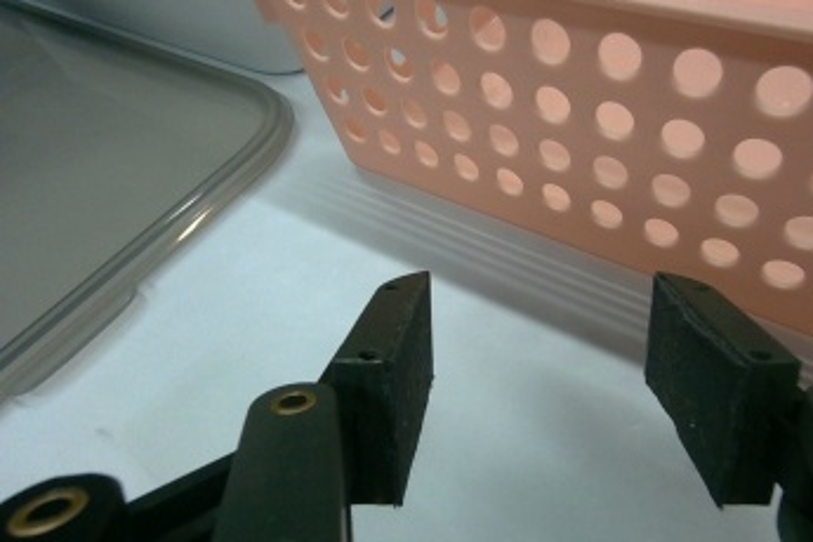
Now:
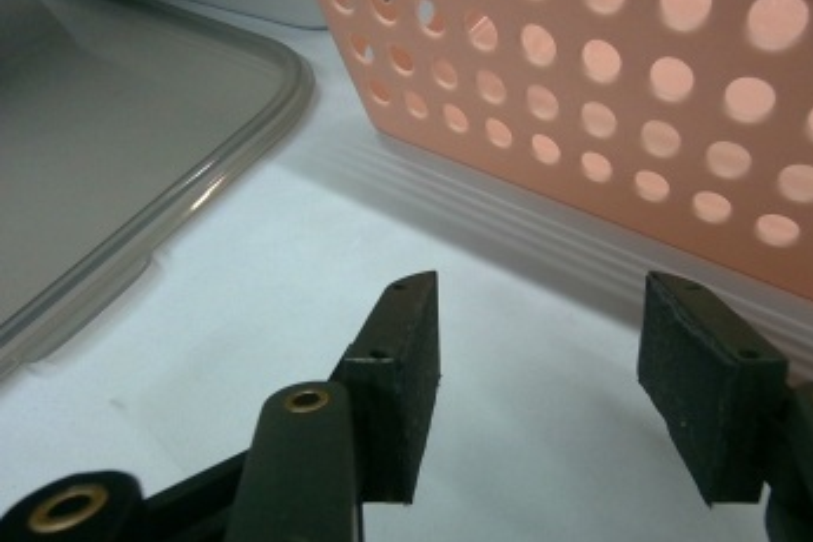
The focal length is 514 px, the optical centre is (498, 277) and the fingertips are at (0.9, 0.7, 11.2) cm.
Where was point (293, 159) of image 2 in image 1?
[274, 192]
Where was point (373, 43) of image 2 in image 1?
[347, 86]
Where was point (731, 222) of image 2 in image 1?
[738, 267]
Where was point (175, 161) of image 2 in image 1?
[161, 198]
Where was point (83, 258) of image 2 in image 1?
[70, 291]
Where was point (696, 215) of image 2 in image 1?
[703, 259]
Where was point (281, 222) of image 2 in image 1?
[263, 253]
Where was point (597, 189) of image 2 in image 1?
[577, 223]
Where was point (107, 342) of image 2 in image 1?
[93, 373]
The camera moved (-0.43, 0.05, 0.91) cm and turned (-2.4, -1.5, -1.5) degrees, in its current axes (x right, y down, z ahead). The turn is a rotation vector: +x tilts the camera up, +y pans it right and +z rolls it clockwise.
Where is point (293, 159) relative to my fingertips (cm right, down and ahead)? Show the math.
In image 1: (274, 192)
Lens distortion: small
Corrected for the turn = (274, 192) rotated by (2.4, 1.5, 1.5) degrees = (291, 165)
Disparity in y = 165 - 159 = 6 px, too small to triangulate
Estimated depth ≈ 17.8 cm
Right of the camera = (x - centre x) * depth / focal length = (293 - 498) * 17.8 / 514 = -7.1 cm
Down from the camera = (y - centre y) * depth / focal length = (159 - 277) * 17.8 / 514 = -4.1 cm
Offset = (right, down, depth) - fingertips = (-7.1, -4.1, 17.8) - (0.9, 0.7, 11.2) = (-8.0, -4.8, 6.6) cm
Is that point where the fingertips would close? no
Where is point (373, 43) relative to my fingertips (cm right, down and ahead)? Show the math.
In image 1: (347, 86)
Lens distortion: small
Corrected for the turn = (347, 86) rotated by (2.4, 1.5, 1.5) degrees = (364, 59)
Disparity in y = 59 - 43 = 16 px
Pixels from centre = 59 - 277 = -218 px
Depth = (focal length * move down - pixels from centre * move ahead) / disparity = (514 * 0.05 - (-218) * 0.91) / 16 = (25.7 - (-198.38)) / 16 = 224.08 / 16 = 14.0 cm
Right of the camera = (x - centre x) * depth / focal length = (373 - 498) * 14.0 / 514 = -3.4 cm
Down from the camera = (y - centre y) * depth / focal length = (43 - 277) * 14.0 / 514 = -6.4 cm
Offset = (right, down, depth) - fingertips = (-3.4, -6.4, 14.0) - (0.9, 0.7, 11.2) = (-4.3, -7.1, 2.8) cm
Is that point where the fingertips would close? no
